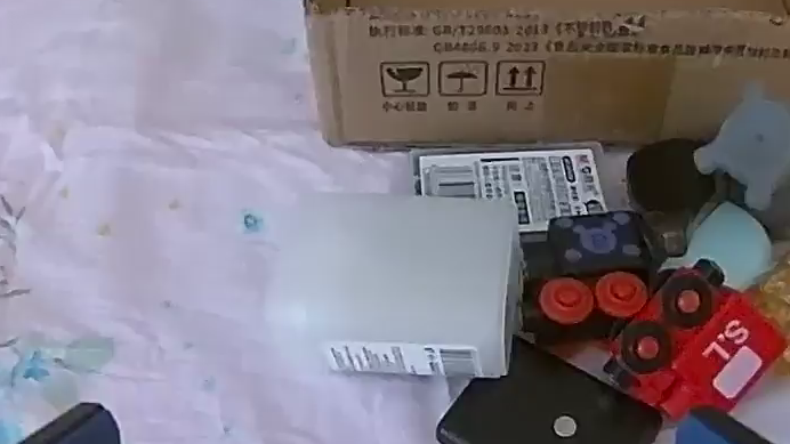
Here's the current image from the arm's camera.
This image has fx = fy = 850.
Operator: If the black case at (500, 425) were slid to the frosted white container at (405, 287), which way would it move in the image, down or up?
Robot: up
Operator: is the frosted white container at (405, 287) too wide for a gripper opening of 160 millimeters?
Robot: no
